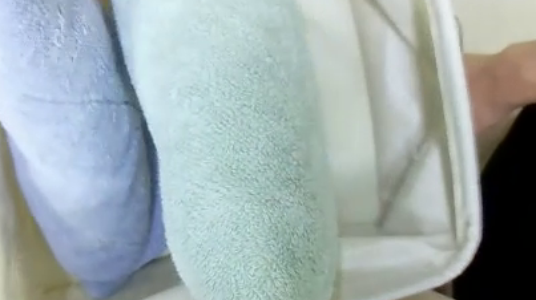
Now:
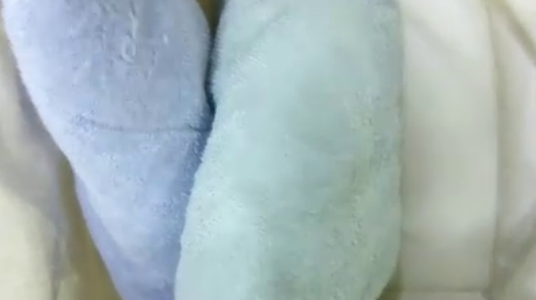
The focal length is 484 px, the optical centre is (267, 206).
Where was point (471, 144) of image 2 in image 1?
[346, 101]
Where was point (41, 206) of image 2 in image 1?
out of view
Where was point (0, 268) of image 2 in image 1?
out of view
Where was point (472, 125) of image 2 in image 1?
[345, 85]
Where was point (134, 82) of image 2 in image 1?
[65, 66]
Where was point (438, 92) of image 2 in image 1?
[312, 61]
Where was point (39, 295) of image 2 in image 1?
out of view
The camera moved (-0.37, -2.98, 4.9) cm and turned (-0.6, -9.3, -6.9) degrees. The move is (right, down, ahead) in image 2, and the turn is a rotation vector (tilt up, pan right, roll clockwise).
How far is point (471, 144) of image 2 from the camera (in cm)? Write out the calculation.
Same point in image 1: (346, 101)
Lens distortion: too large to triangulate
Depth ≈ 26.3 cm
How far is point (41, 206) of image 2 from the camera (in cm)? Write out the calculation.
Same point in image 1: out of view, so can't triangulate
Depth ≈ 22.2 cm
